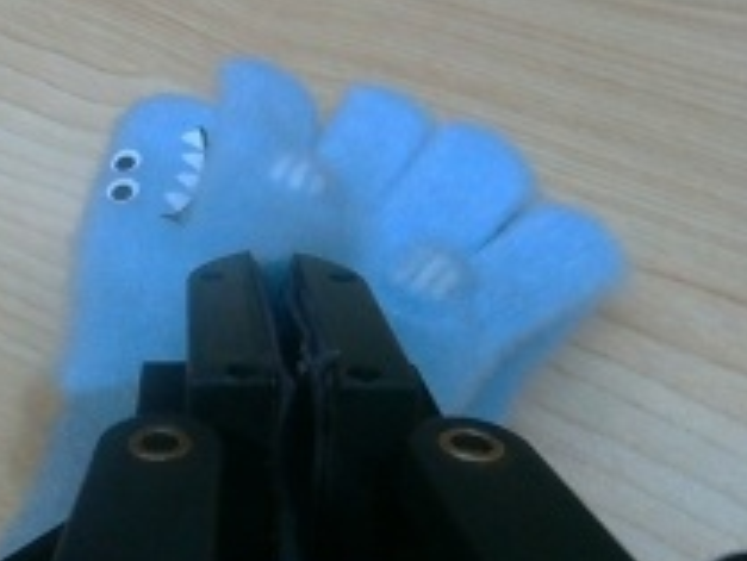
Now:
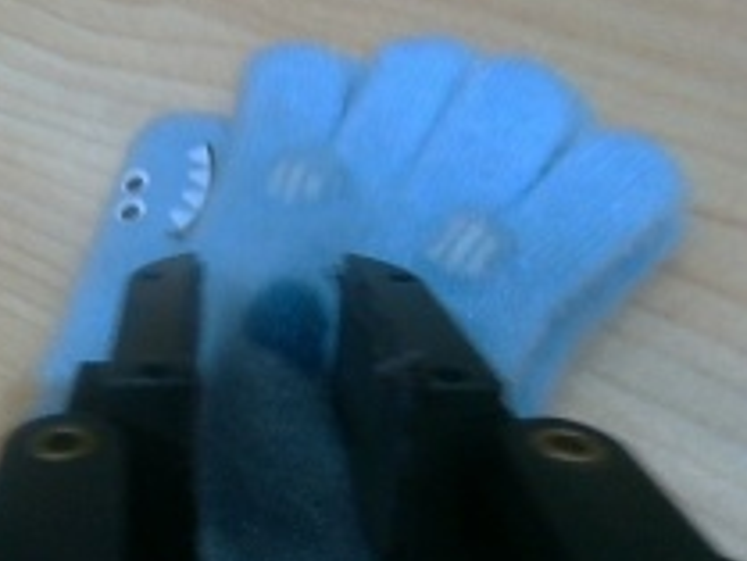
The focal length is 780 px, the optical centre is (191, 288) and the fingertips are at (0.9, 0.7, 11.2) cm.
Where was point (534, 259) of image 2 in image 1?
[491, 296]
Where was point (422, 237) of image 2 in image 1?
[391, 262]
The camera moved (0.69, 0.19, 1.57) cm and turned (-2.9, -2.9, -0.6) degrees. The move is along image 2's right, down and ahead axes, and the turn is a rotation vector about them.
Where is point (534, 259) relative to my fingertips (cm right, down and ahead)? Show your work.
Same point in image 1: (491, 296)
Lens distortion: too large to triangulate
Depth by eye ~ 12.1 cm
Right of the camera = (x - centre x) * depth / focal length = (534 - 191) * 12.1 / 780 = 5.3 cm
Down from the camera = (y - centre y) * depth / focal length = (259 - 288) * 12.1 / 780 = -0.4 cm
Offset = (right, down, depth) - fingertips = (5.3, -0.4, 12.1) - (0.9, 0.7, 11.2) = (4.4, -1.1, 0.9) cm
Would closing now pinch that exact spot? maybe
